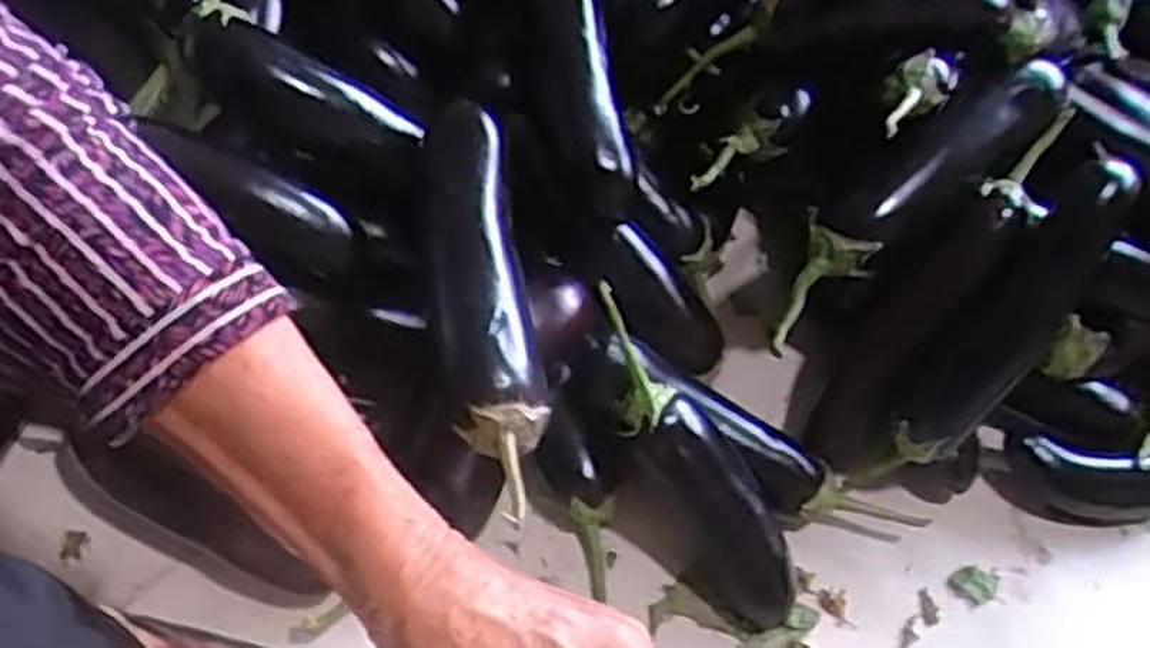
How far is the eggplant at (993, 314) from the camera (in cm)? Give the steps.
Endpoints: (1138, 173), (857, 485)
True size ~ 30.3 cm
Size in pixels = sqrt((1138 - 857)**2 + (485 - 173)**2) = 420 px
Focal length ~ 970 px
Distance = focal length * true size / size in pixels = 970 * 30.3 / 420 = 70.0 cm
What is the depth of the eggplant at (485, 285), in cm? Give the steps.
Endpoints: (445, 109), (520, 523)
True size ~ 26.7 cm
Size in pixels = sqrt((520 - 445)**2 + (523 - 109)**2) = 421 px
Distance = focal length * true size / size in pixels = 970 * 26.7 / 421 = 61.5 cm
